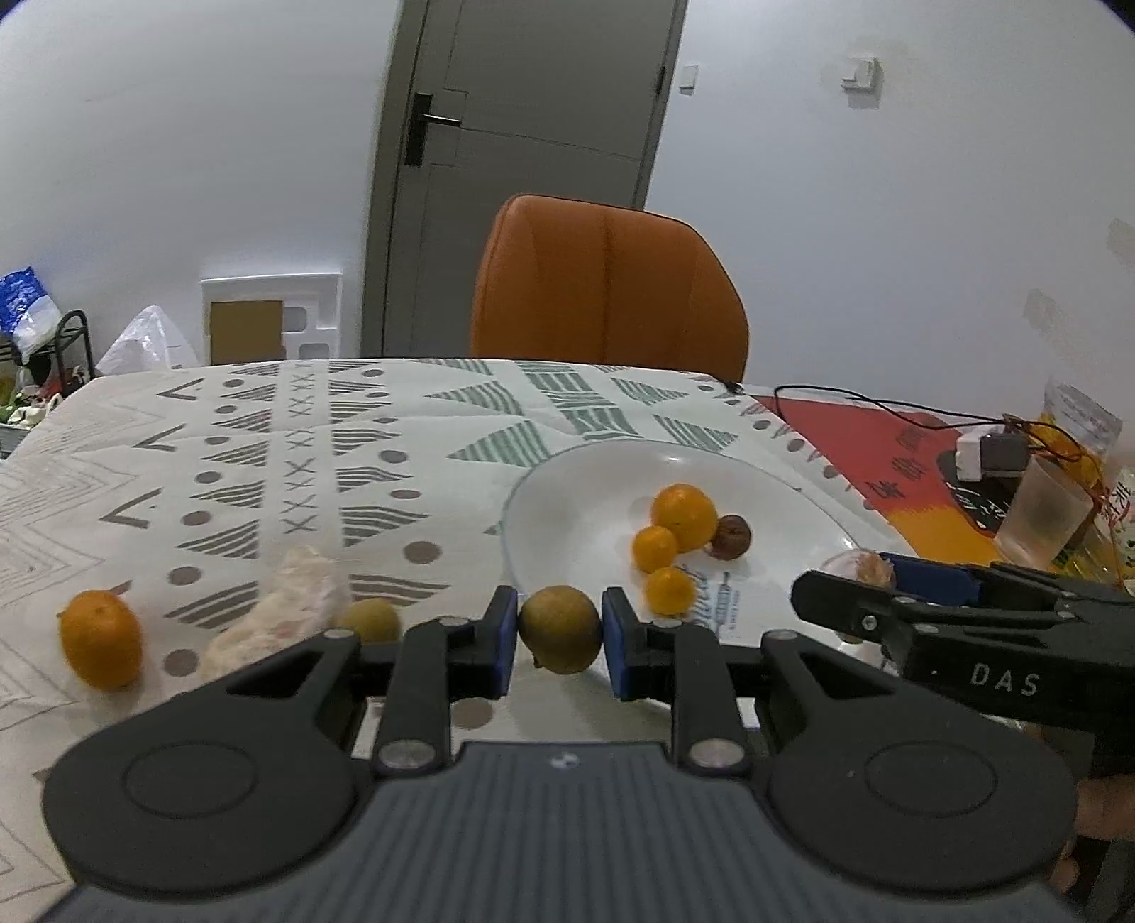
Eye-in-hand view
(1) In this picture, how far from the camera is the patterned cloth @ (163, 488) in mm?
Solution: 255 millimeters
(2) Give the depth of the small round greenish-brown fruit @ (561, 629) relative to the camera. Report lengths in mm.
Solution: 131 millimeters
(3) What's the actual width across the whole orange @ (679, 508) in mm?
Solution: 39 millimeters
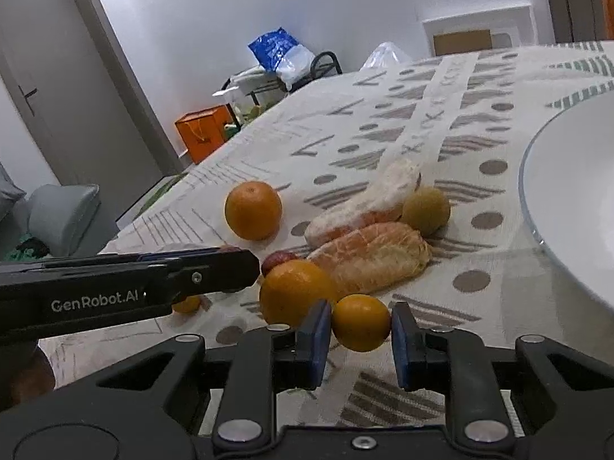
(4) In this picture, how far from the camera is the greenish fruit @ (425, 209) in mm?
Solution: 231 millimeters
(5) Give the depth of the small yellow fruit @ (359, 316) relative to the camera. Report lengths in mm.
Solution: 122 millimeters
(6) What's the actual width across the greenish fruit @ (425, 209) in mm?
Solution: 26 millimeters
